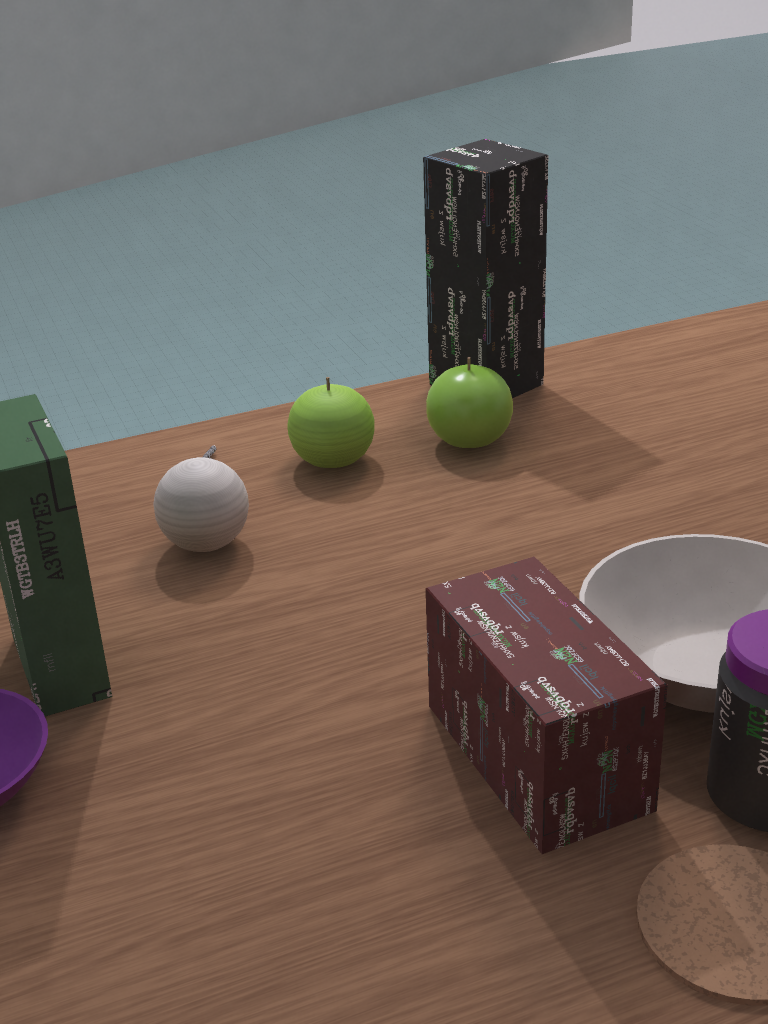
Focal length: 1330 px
Relative to the camera, the box at [487, 260] sits at a depth of 102 cm.
The camera's distance to the ball at [201, 504] comes out to 88 cm.
The camera sees the surface at [188, 838] at a depth of 68 cm.
Along the camera's viewing axis, the bowl at [680, 605] is 82 cm out.
